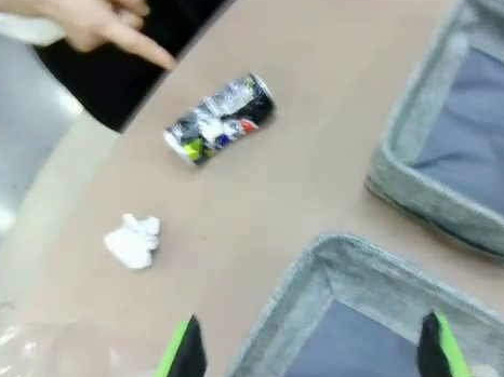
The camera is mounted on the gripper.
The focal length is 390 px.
- What's the biggest dimension of the black can near (221, 120)? Tell me briefly.
- close to 0.113 m
- Tell me the distance from the camera to the black can near (221, 120). Answer in a sentence.
- The depth is 0.391 m.
- What's the grasp width for the black can near (221, 120)? Tell me briefly.
- 0.053 m wide.
- What's the camera depth reading for the table near (295, 175)? Tell me briefly.
- 0.399 m or so.
